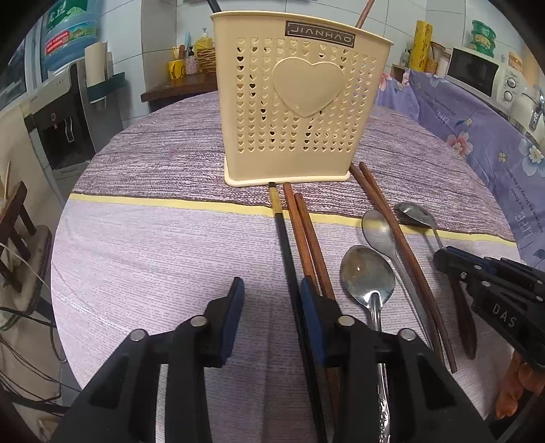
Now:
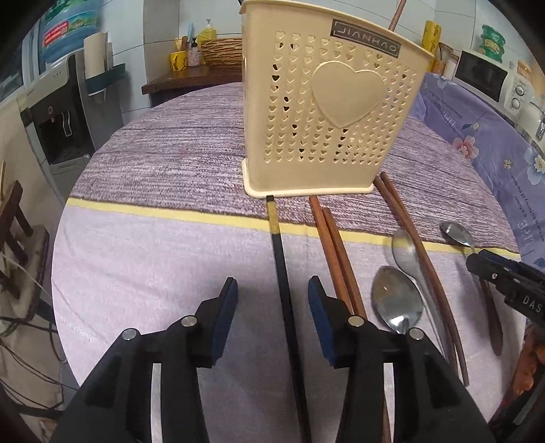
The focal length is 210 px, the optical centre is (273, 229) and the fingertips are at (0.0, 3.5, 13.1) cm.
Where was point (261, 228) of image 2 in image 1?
[237, 212]
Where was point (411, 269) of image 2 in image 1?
[386, 249]
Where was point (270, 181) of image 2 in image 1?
[246, 170]
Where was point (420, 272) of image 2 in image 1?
[395, 252]
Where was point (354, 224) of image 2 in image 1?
[326, 208]
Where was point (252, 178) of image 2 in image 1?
[229, 169]
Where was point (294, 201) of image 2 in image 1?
[268, 188]
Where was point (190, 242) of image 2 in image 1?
[173, 224]
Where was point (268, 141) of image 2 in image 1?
[240, 133]
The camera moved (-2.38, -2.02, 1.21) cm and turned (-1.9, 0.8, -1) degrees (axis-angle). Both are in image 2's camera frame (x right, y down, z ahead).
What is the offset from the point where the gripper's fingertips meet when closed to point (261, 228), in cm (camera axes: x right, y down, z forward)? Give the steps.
Same point in image 1: (237, 212)
Lens distortion: small
Corrected for the turn = (237, 212) rotated by (1.9, -0.8, 1) degrees = (234, 204)
Shift in x = 234 − 261 = -27 px
Pixels from centre = 234 − 273 = -39 px
Depth = (focal length × move right − pixels from centre × move ahead) ÷ shift = (210 × (-2.38) − (-39) × 1.21) ÷ (-27) = (-499.8 − (-47.19)) ÷ (-27) = -452.61 ÷ (-27) = 16.8 cm
Right of the camera = (x − centre x) × depth ÷ focal length = (261 − 273) × 16.8 ÷ 210 = -1.0 cm
Down from the camera = (y − centre y) × depth ÷ focal length = (228 − 229) × 16.8 ÷ 210 = -0.1 cm
Offset = (right, down, depth) − fingertips = (-1.0, -0.1, 16.8) − (0.0, 3.5, 13.1) = (-1.0, -3.6, 3.7) cm
Between the fingers? no
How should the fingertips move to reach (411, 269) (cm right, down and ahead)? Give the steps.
Same point in image 1: (386, 249)
Lens distortion: too large to triangulate
Depth by eye ≈ 13.6 cm
Right of the camera ≈ 10.8 cm
Down from the camera ≈ 3.1 cm
Offset = (right, down, depth) − fingertips = (10.8, 3.1, 13.6) − (0.0, 3.5, 13.1) = (10.8, -0.4, 0.5) cm
Between the fingers? no
